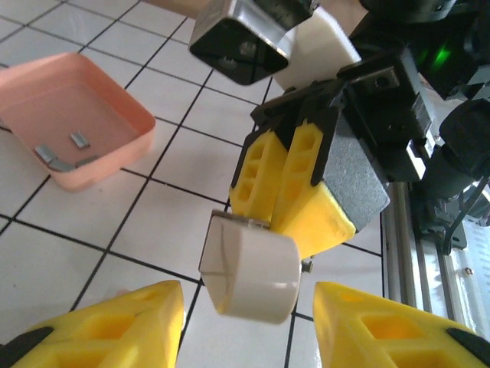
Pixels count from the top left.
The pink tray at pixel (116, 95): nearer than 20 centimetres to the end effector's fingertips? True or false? false
